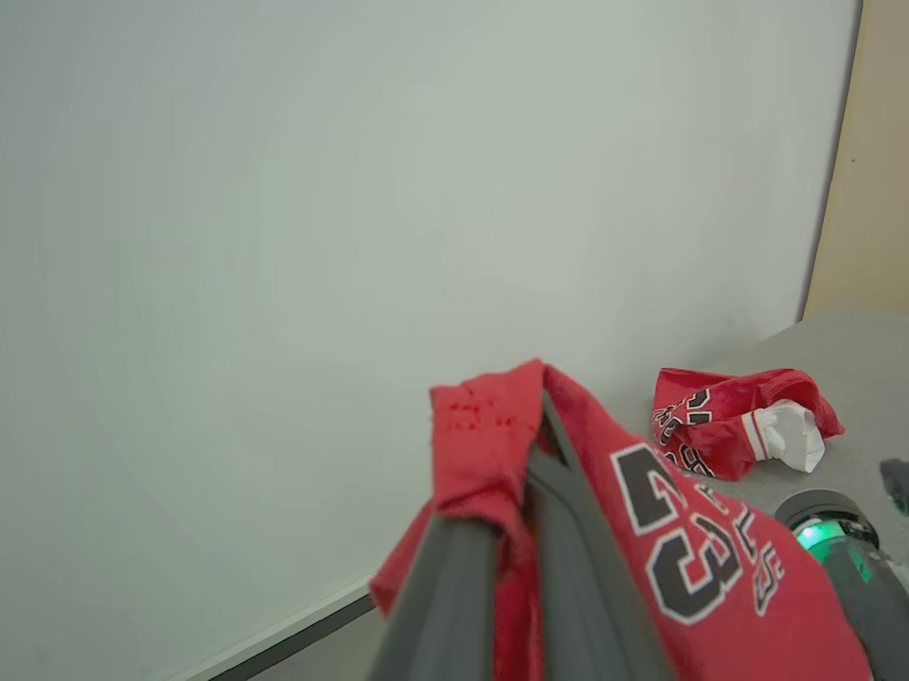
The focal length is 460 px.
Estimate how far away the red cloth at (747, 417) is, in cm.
53.8
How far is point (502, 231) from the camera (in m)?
0.75
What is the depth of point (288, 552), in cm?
67.0
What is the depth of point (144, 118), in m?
0.44
